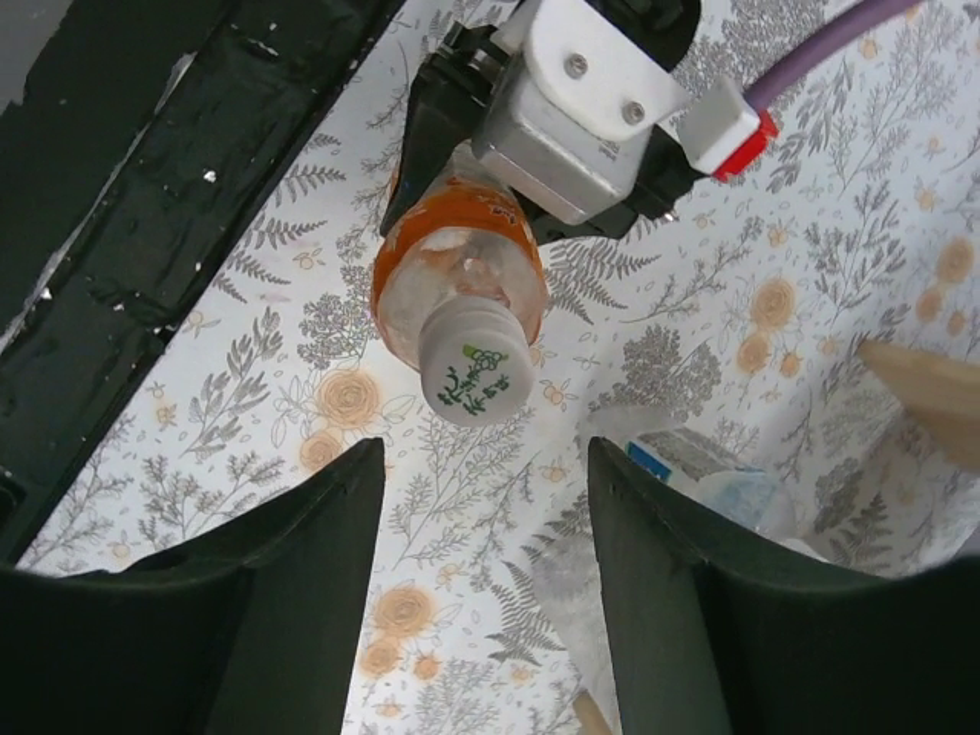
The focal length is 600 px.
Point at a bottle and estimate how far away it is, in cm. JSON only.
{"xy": [457, 290], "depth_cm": 17.5}
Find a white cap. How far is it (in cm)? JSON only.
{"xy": [475, 352], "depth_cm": 15.4}
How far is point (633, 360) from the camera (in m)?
0.444
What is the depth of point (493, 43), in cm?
19.0
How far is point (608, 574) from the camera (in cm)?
12.1
